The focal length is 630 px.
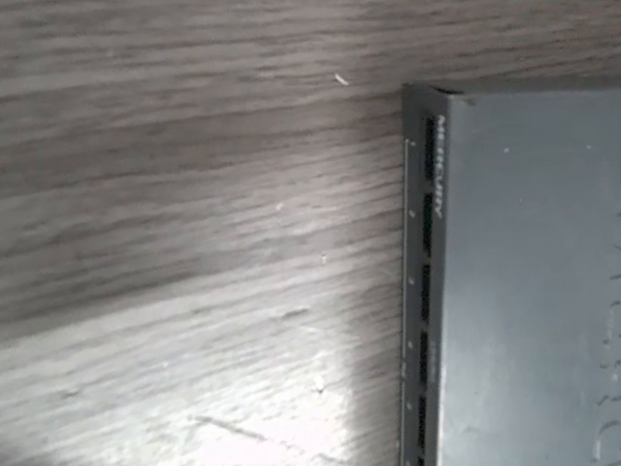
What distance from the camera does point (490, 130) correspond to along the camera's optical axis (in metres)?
0.112

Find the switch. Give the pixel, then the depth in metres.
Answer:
(580, 314), 0.133 metres

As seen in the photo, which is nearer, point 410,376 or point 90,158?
point 90,158

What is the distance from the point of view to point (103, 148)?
0.117 m

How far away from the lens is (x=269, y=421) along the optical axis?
143 millimetres

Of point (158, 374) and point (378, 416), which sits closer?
point (158, 374)

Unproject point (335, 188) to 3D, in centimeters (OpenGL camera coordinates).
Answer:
(0.7, 0.9, -13.3)

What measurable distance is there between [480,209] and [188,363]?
6.5 centimetres

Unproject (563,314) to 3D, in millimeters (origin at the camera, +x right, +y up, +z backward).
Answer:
(56, -17, -131)

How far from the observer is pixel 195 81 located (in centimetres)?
11.8

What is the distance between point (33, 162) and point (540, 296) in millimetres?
98

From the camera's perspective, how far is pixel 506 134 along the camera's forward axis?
0.372ft

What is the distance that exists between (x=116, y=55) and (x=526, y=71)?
8.9 centimetres

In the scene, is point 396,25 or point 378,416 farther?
point 378,416

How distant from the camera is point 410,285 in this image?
139 mm

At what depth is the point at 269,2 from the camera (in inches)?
4.66

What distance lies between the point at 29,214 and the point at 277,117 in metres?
0.045

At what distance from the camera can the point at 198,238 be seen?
127 millimetres
